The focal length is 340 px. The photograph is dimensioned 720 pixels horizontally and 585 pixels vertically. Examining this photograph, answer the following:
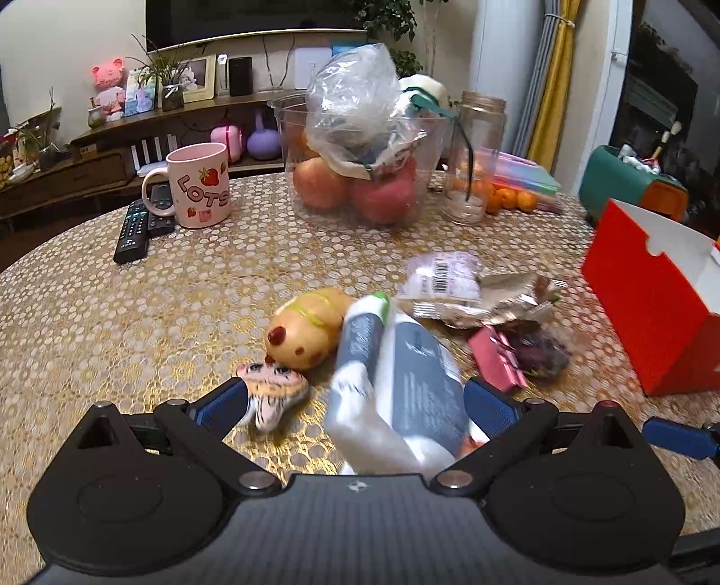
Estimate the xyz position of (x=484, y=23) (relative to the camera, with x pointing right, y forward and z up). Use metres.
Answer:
(0.610, 1.109, 1.313)

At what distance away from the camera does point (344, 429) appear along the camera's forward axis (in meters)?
0.13

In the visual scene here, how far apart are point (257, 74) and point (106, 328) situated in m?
1.73

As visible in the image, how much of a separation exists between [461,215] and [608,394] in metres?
0.29

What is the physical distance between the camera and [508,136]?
1.41m

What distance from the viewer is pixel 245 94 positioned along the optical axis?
1.42 m

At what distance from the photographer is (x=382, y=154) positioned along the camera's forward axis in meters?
0.35

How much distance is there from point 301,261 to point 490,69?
1.54 meters

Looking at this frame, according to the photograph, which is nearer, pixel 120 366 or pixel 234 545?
pixel 234 545

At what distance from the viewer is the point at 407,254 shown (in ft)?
1.22

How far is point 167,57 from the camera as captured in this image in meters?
1.22

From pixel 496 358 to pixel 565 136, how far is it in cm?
166.3

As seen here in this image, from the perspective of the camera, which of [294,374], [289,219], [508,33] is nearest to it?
[294,374]

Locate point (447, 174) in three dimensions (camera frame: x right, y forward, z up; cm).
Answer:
(12.1, 41.3, 16.5)

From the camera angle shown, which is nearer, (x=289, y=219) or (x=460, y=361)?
(x=460, y=361)

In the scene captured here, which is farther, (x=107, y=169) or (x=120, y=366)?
(x=107, y=169)

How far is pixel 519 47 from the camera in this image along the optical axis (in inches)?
42.89

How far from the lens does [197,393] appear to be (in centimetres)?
22.3

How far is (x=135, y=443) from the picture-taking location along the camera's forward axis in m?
0.06

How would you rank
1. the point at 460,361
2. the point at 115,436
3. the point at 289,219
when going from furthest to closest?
the point at 289,219 > the point at 460,361 > the point at 115,436

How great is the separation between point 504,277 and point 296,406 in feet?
0.68

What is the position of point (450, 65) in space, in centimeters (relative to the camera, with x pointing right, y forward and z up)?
(48.4, 138.9, 121.0)

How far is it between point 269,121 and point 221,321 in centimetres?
142.5
